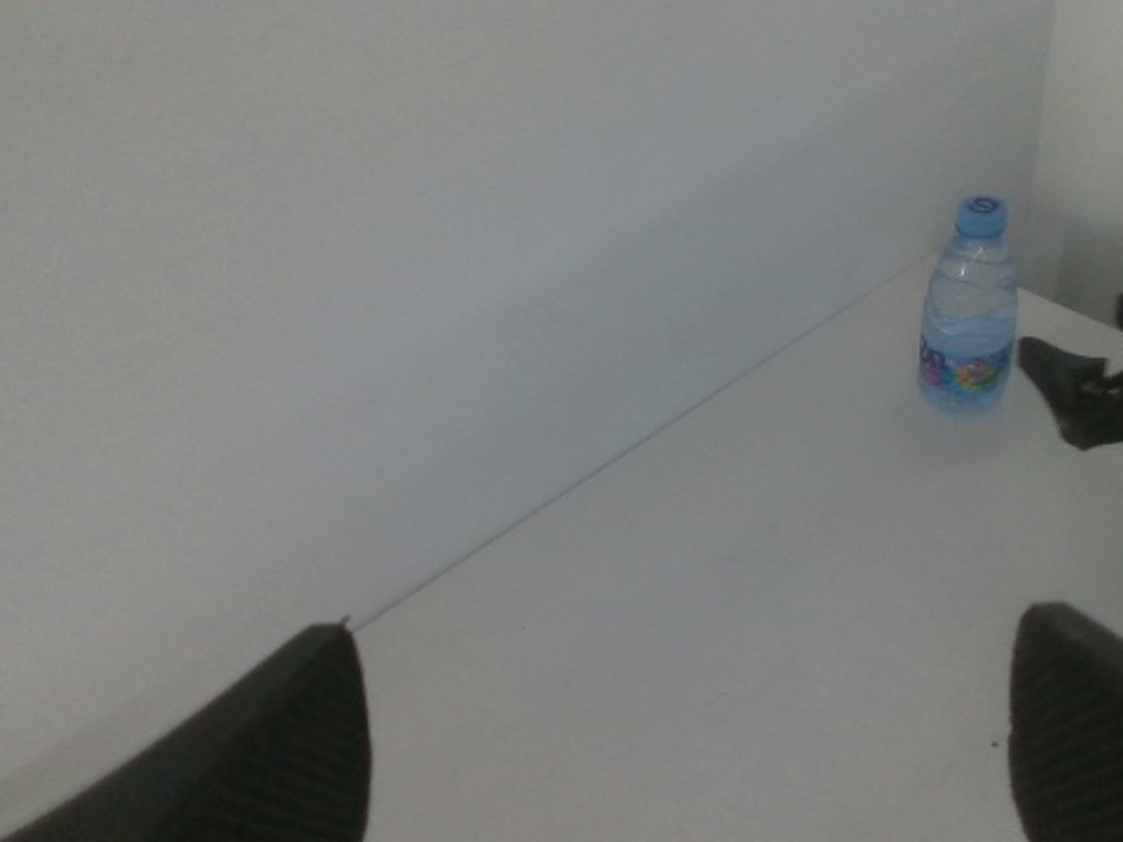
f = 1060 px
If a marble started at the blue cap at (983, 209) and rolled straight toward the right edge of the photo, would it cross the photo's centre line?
no

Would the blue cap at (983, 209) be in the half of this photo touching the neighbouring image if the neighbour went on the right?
yes

